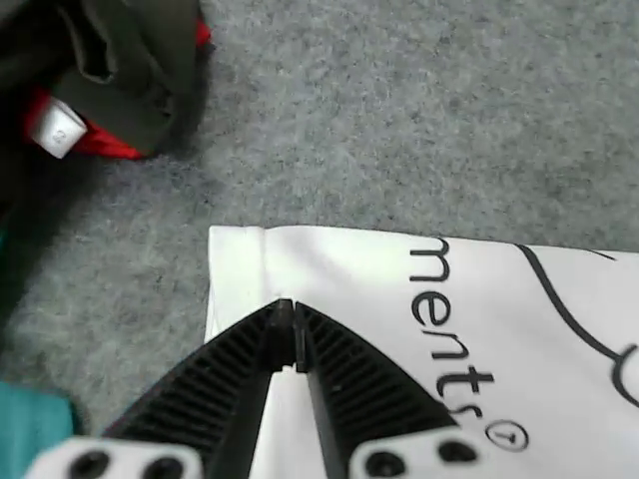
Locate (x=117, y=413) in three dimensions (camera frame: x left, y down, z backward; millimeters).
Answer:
(63, 58, -150)

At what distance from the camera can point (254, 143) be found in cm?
17.6

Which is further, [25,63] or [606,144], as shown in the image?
[606,144]

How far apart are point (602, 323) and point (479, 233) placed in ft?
0.171

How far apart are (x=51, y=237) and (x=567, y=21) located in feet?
0.741

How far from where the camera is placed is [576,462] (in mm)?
147

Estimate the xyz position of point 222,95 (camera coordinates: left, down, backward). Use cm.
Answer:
(3.5, -5.6, -18.2)

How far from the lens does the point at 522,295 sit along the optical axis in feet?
0.534

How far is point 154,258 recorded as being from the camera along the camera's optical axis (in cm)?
16.3

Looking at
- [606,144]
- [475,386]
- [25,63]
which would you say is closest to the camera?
[25,63]

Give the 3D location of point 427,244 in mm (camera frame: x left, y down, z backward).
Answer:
(-43, 3, -167)

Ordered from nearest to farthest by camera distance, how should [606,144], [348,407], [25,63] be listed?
[348,407]
[25,63]
[606,144]

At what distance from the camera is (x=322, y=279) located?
0.533 feet

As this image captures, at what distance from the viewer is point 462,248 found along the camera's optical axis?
167 millimetres

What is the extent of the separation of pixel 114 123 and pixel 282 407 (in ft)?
0.351

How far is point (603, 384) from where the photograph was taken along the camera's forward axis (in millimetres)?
156

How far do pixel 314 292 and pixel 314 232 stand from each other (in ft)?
0.073

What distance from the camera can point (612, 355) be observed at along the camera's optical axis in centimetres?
15.8

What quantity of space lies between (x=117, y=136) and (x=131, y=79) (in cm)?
2.5

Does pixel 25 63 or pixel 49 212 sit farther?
pixel 49 212

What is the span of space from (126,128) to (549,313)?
158 mm

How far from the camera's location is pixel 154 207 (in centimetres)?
16.9
